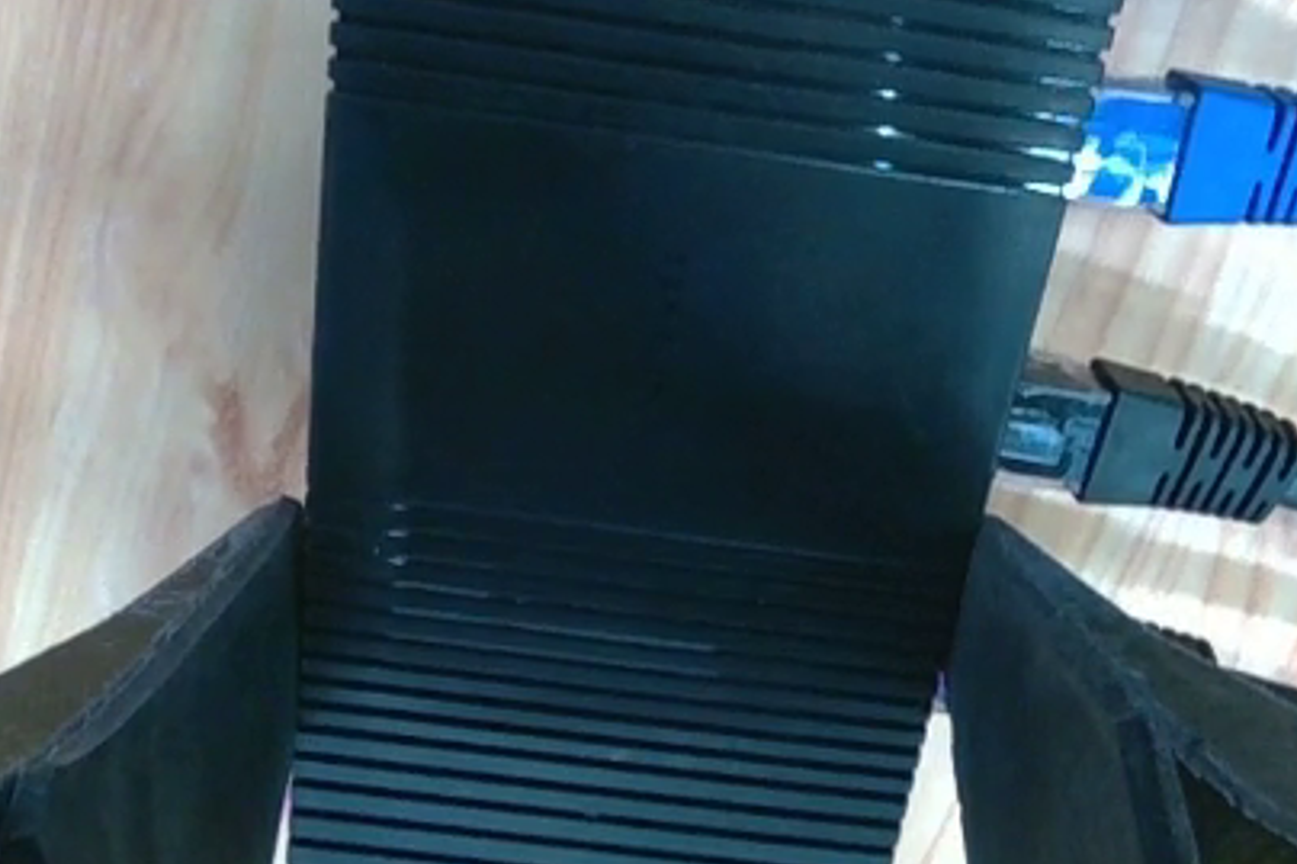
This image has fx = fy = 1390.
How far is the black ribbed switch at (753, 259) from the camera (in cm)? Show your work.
True size ≈ 6.4 cm
Endpoints: (318, 234), (1046, 276)
Apparent size = √((1046 − 318)² + (276 − 234)²) = 729 px
Depth = focal length × true size ÷ apparent size = 1390 × 6.4 ÷ 729 = 12.2 cm
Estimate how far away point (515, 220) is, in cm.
12.0
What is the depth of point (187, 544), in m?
0.171
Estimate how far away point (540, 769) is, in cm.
14.2
